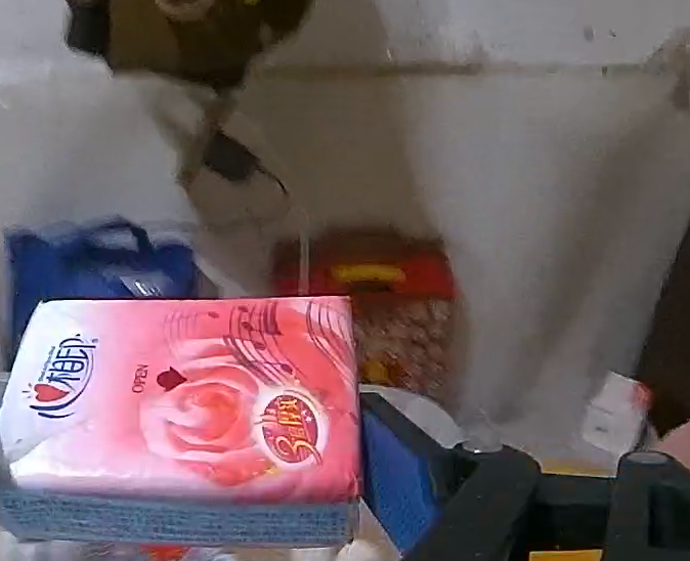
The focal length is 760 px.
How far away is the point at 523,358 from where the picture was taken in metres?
1.257

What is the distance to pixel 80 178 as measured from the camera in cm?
100.2

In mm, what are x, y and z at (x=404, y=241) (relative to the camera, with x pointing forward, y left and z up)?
(1145, -90, 58)

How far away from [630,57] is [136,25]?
800mm

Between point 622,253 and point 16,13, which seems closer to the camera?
point 16,13

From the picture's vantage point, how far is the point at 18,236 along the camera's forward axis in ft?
3.182

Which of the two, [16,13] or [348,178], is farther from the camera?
[348,178]

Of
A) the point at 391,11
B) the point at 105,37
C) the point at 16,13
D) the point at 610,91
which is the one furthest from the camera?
the point at 610,91

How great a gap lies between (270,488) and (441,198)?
41.30 inches

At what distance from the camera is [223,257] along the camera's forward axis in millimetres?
1085

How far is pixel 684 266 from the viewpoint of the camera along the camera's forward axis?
3.937 ft

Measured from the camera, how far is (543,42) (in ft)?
3.633

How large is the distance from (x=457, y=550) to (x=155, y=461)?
0.056 metres

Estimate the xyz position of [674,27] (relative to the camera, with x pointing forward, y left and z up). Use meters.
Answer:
(1.152, -0.572, 0.403)

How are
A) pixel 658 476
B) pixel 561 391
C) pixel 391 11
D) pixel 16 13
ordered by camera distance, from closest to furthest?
pixel 658 476 < pixel 16 13 < pixel 391 11 < pixel 561 391

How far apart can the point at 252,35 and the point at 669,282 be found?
83.1 cm

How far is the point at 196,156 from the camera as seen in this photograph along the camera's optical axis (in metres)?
1.010

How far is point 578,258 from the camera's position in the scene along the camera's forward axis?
122.5cm

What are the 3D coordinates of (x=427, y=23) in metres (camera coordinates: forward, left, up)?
(1.059, -0.129, 0.366)

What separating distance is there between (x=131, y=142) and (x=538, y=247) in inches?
25.61

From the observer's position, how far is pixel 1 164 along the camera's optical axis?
0.968 meters

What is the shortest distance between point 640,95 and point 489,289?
405 mm

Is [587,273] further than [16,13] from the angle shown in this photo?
Yes
